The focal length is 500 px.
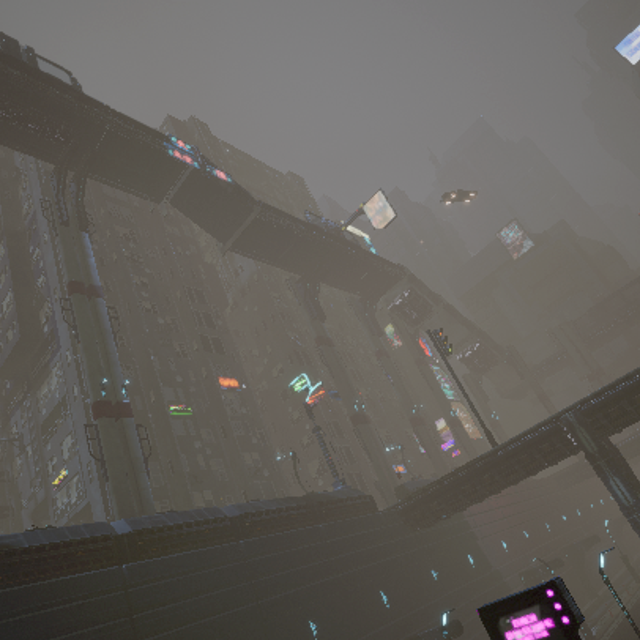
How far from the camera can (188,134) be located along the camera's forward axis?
7586 cm

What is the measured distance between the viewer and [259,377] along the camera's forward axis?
5841 centimetres

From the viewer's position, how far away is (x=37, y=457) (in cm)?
3601

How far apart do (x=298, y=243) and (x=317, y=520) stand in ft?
92.9

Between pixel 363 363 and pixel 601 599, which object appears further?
pixel 363 363

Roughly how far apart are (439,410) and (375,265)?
29619mm

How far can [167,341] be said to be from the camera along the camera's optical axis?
139ft

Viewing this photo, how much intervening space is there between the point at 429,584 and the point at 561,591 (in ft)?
72.3

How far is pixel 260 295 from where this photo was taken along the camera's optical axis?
60.6 m

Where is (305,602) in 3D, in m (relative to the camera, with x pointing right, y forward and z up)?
(-0.76, 23.26, -13.77)

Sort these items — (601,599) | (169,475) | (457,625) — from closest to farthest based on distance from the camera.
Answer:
(457,625) < (169,475) < (601,599)

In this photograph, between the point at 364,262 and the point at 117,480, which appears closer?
the point at 117,480

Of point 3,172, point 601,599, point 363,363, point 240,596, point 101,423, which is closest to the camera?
point 240,596

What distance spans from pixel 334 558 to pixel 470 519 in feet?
57.2

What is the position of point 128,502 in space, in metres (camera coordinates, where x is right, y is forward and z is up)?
(-9.98, 25.09, -9.48)

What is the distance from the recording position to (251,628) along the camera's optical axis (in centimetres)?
2073

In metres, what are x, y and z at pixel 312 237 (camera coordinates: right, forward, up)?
(-0.80, 49.55, 7.76)

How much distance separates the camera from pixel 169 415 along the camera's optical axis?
1472 inches

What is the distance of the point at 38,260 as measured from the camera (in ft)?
138

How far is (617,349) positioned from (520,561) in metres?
48.0

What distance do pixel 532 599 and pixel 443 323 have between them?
57.2m

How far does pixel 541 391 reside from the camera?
67.7 m

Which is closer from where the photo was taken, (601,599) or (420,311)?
(601,599)
